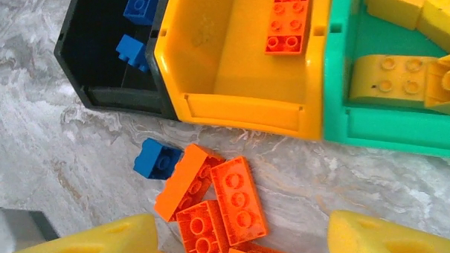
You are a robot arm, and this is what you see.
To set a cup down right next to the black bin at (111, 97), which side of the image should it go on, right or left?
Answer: Left.
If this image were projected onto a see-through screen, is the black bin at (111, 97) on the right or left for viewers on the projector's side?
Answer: Left.
